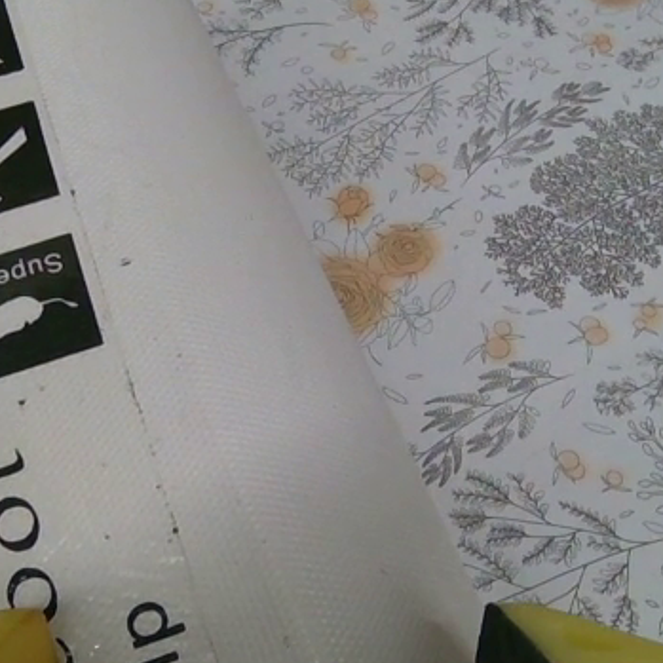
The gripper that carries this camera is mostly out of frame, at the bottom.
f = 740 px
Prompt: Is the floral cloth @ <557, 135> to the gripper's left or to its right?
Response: Right, no doubt.

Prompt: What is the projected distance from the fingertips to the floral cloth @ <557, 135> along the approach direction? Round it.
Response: 35cm in the pointing direction.

